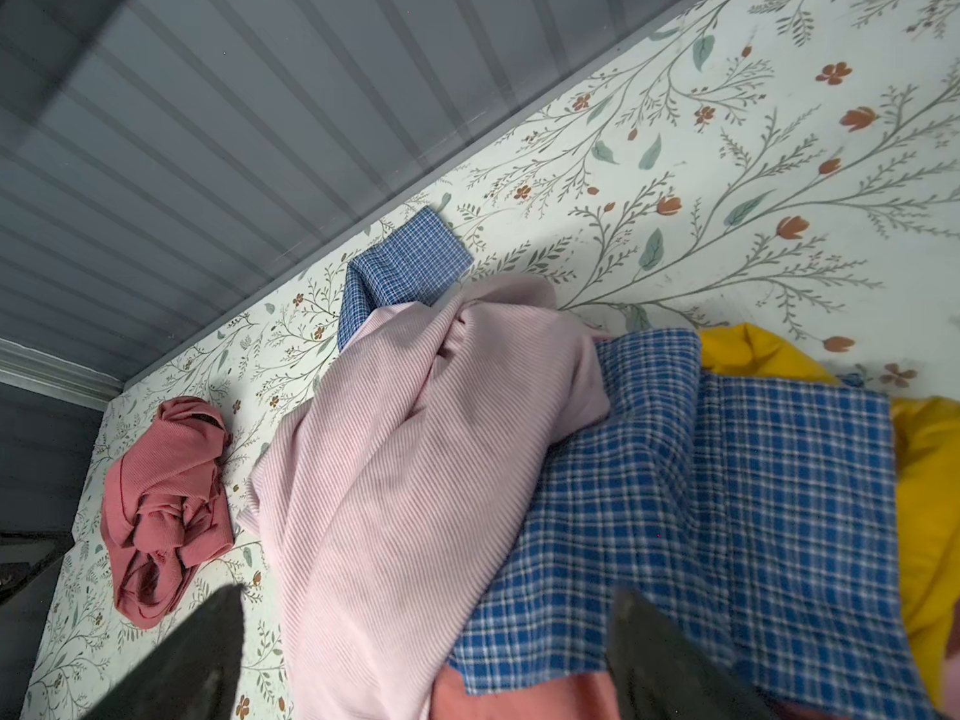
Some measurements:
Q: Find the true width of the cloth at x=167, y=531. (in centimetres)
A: ~13.9 centimetres
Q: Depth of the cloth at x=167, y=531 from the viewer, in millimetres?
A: ~448 millimetres
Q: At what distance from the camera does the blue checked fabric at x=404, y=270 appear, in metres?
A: ~0.436 metres
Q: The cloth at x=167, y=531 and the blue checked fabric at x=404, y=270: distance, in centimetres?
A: ~34.9 centimetres
